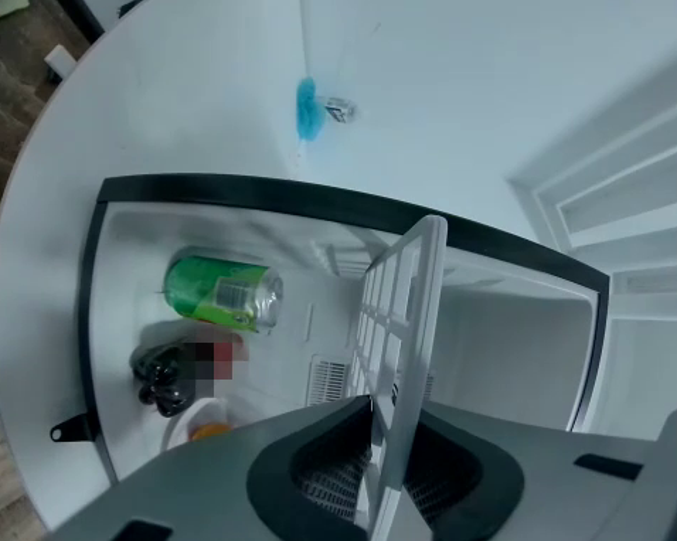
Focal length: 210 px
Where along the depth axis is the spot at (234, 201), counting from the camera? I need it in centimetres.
12.3
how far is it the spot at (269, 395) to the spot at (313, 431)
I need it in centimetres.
28.8
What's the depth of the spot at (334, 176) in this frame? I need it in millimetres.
660
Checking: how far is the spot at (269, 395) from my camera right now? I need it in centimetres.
30.3
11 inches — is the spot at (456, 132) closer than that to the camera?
No
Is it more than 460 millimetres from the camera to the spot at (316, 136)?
Yes
